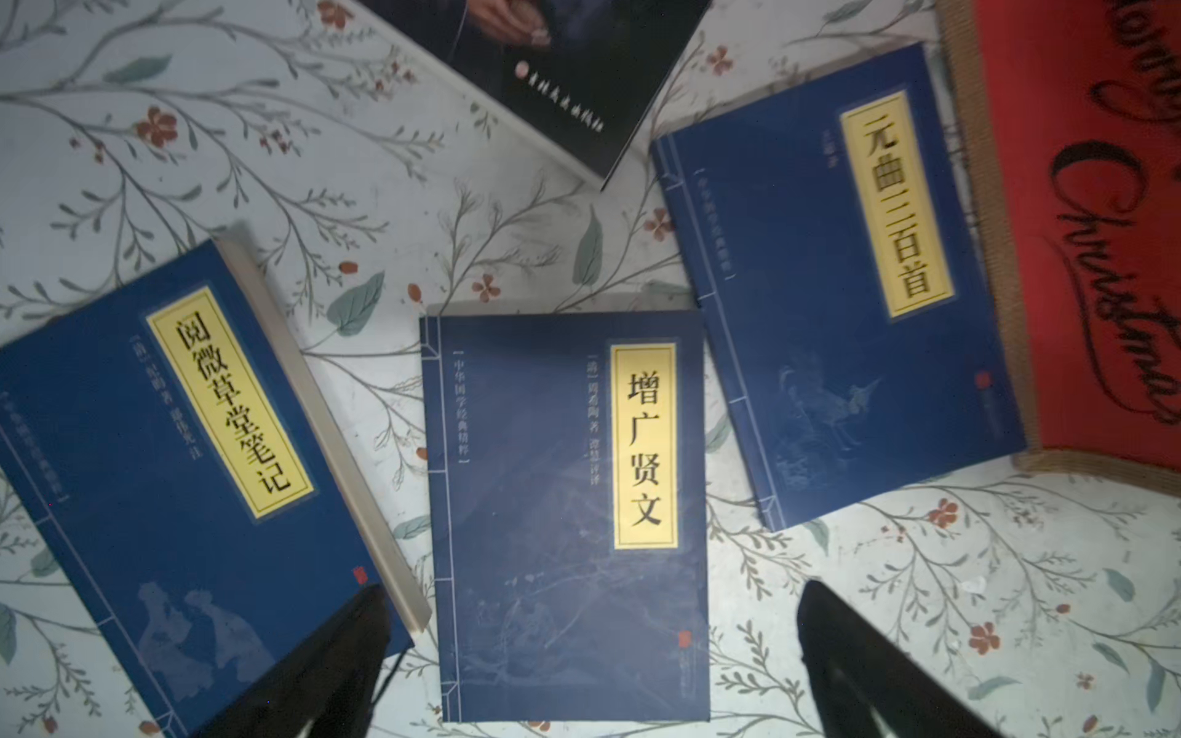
Sliding the blue book located at (834, 265) straight sideways out of the frame, which way is the longer trip, right or left?
Answer:
Left
With the camera turned upside down around its lens axis, which side of the portrait book located at (563, 67) would the blue book located at (834, 265) be on, left or right?
Answer:
Left
With x set to the portrait book located at (563, 67)'s center column, would img[:, :x] contain the navy book located at (182, 472)'s center?
Answer:
Yes
If the photo were flipped upside down, which of the portrait book located at (563, 67) or the blue book located at (834, 265) would end up nearer the bottom edge?
Answer:
The portrait book
